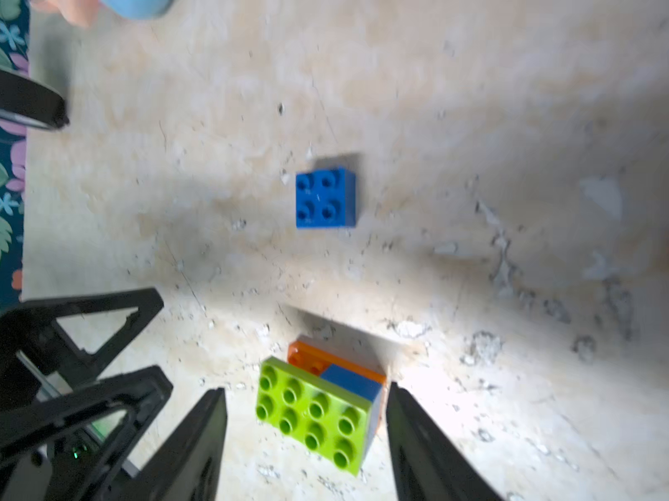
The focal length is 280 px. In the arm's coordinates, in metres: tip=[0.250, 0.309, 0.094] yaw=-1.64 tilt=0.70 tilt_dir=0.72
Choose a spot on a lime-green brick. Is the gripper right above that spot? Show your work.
Lime-green brick: pixel (317, 413)
Where the gripper would land: (370, 337)
Gap right in the picture ≈ -0.014 m
Gap up in the picture ≈ -0.027 m
Picture right, in the arm's axes = (cos(yaw), sin(yaw)) = (cos(-1.64), sin(-1.64)) = (-0.069, -0.998)
Picture up, in the arm's axes = (-sin(yaw), cos(yaw)) = (0.998, -0.069)
Move = gap right × picture right + gap up × picture up = -0.014 × (-0.069, -0.998) + (-0.027) × (0.998, -0.069) = (-0.026, 0.016) m
Target = tip + move = (0.250, 0.309) + (-0.026, 0.016) = (0.224, 0.325) m
Distance to move = √((-0.026)² + 0.016²) = 0.031 m
Lined up (within 0.02 m)? 0.031 ≥ 0.02, so no
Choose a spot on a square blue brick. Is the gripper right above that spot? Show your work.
Square blue brick: pixel (325, 188)
Where the gripper would land: (370, 337)
Gap right in the picture ≈ -0.018 m
Gap up in the picture ≈ 0.080 m
Picture right, in the arm's axes = (cos(yaw), sin(yaw)) = (cos(-1.64), sin(-1.64)) = (-0.069, -0.998)
Picture up, in the arm's axes = (-sin(yaw), cos(yaw)) = (0.998, -0.069)
Move = gap right × picture right + gap up × picture up = -0.018 × (-0.069, -0.998) + 0.080 × (0.998, -0.069) = (0.081, 0.012) m
Target = tip + move = (0.250, 0.309) + (0.081, 0.012) = (0.331, 0.321) m
Distance to move = √(0.081² + 0.012²) = 0.082 m
Lined up (within 0.02 m)? 0.082 ≥ 0.02, so no
